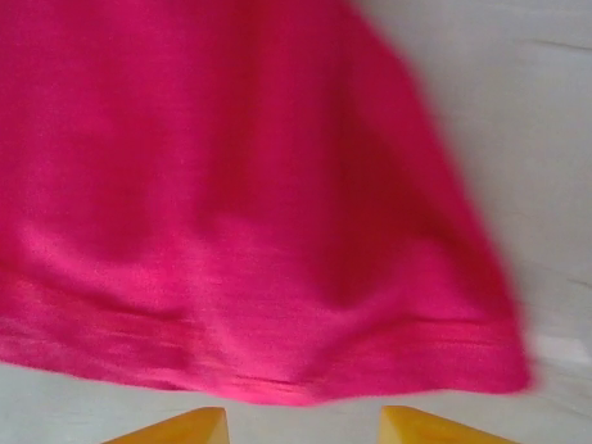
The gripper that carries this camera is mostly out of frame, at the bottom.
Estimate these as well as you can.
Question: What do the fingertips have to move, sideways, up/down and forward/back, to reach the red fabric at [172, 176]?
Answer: 3.9 centimetres left / 2.3 centimetres up / 8.0 centimetres forward

